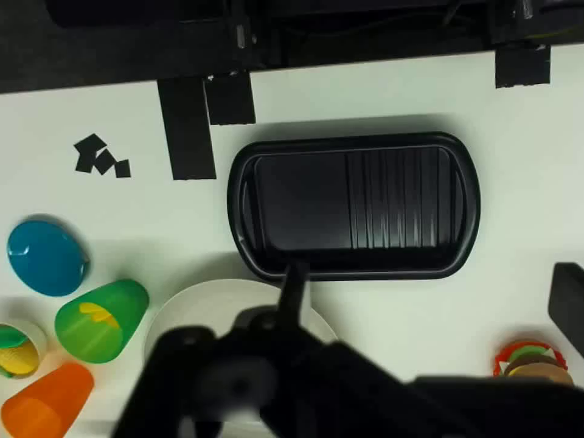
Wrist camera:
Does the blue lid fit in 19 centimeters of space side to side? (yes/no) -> yes
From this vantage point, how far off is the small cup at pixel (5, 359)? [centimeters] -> 52.7 centimeters
